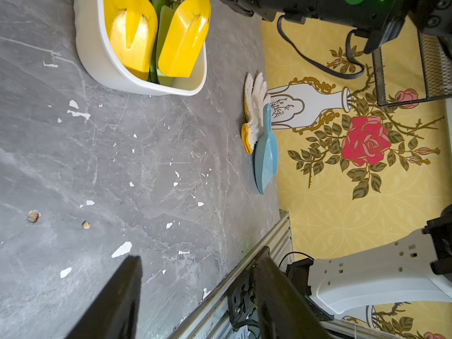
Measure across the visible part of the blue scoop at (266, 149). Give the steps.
Actual span ≈ 20.0 cm
Edges: (265, 188), (269, 104)
Apparent span = sqrt((269 - 265)^2 + (188 - 104)^2) = 84 px
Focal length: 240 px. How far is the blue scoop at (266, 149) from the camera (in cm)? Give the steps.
Depth = focal length * actual span / apparent span = 240 * 20.0 / 84 = 57.1 cm
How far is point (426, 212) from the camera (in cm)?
58.3
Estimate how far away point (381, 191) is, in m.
0.632
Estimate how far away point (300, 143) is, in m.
0.742
